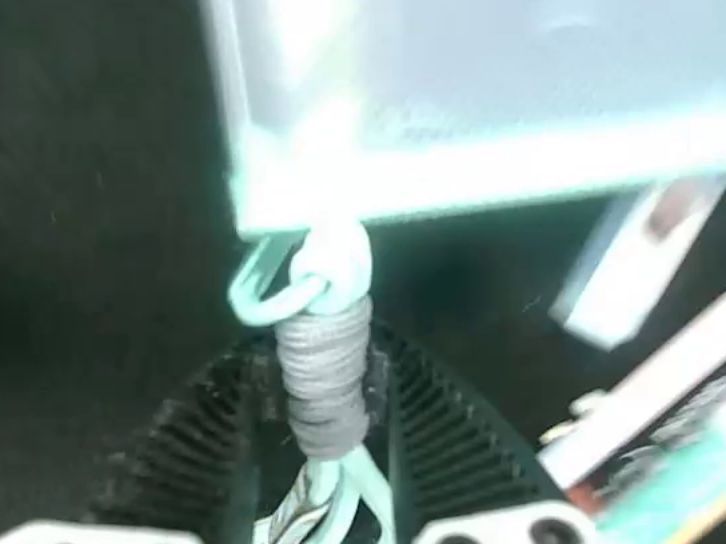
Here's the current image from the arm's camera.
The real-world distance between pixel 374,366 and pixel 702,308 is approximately 4.3 inches.
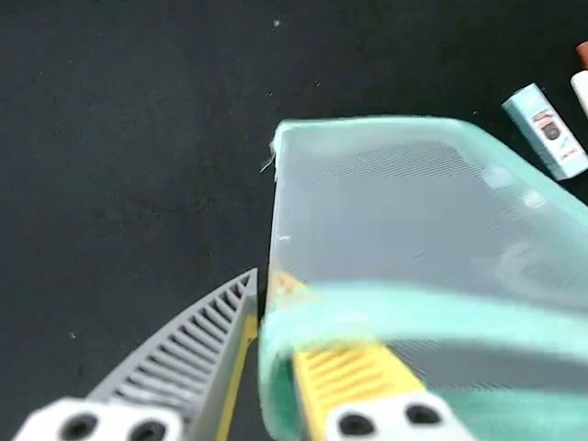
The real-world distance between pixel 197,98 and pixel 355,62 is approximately 4.4 inches.
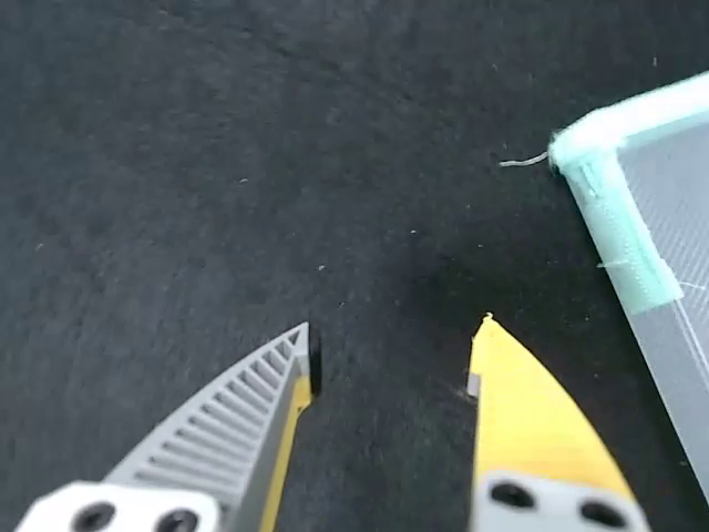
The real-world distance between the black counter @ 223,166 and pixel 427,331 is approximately 3.5 inches.
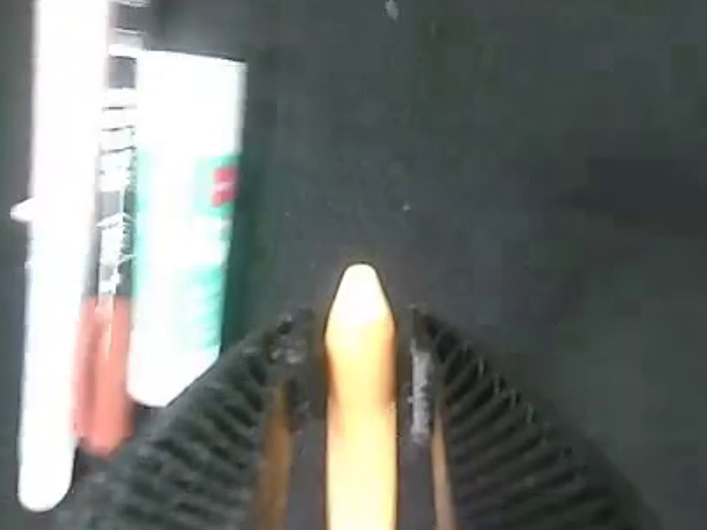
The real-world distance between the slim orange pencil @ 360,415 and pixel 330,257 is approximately 2.8 inches.
